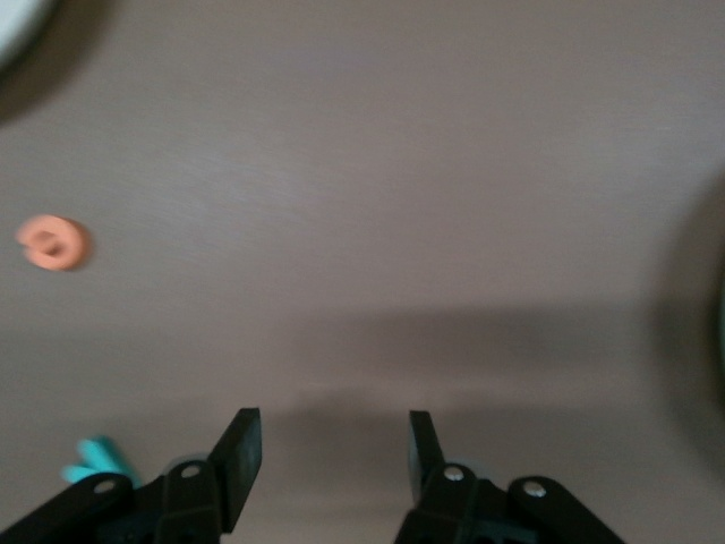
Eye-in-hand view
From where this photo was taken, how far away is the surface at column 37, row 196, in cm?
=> about 21.3 centimeters
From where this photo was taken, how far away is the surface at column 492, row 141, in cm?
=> about 20.9 centimeters
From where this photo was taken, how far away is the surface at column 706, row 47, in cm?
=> about 20.5 centimeters
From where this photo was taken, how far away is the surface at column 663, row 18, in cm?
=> about 20.5 centimeters
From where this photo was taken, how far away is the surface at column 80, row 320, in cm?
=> about 21.6 centimeters
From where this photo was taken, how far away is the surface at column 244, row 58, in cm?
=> about 20.9 centimeters
